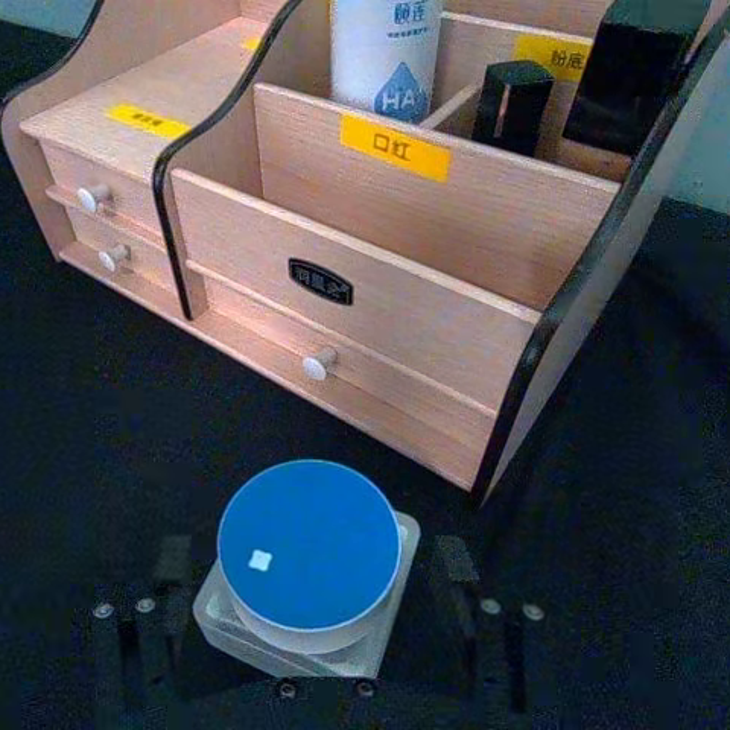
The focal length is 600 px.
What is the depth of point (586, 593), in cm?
21.2
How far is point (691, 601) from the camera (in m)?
0.208
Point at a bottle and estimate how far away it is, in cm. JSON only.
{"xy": [385, 38], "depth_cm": 23.1}
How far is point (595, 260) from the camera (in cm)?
18.2
